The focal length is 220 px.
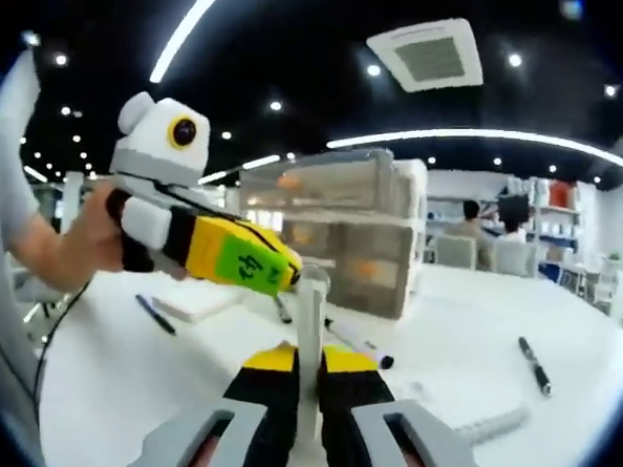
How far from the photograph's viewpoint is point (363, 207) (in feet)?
0.668

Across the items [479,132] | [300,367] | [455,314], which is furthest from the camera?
[479,132]

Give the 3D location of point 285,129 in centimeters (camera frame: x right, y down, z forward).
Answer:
(-45.2, -183.8, 361.7)

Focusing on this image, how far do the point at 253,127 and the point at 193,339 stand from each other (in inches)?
158.08

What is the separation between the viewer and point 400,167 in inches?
11.22

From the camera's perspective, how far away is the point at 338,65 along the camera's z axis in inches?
76.69

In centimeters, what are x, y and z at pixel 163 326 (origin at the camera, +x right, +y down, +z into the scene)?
(-17.7, 10.9, 20.5)

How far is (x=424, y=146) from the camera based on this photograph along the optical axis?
3.730m

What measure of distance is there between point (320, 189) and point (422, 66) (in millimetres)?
2265

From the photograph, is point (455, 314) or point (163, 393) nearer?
point (163, 393)

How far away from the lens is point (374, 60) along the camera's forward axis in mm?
1766

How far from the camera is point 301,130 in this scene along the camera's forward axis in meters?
3.627

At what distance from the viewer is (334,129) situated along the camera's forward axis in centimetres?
348.9

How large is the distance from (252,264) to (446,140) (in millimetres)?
4433

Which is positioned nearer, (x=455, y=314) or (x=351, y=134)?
(x=455, y=314)

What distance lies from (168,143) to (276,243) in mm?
112

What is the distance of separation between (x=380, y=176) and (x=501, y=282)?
69.6 centimetres

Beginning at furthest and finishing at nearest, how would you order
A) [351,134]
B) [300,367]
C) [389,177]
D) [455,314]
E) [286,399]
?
[351,134] > [455,314] > [389,177] > [300,367] > [286,399]

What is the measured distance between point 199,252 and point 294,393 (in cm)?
6.7

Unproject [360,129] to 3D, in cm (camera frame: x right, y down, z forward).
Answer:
(80.8, -174.1, 337.4)

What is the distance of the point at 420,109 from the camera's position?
2.484m

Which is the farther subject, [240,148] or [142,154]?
[240,148]

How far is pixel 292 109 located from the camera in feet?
9.814
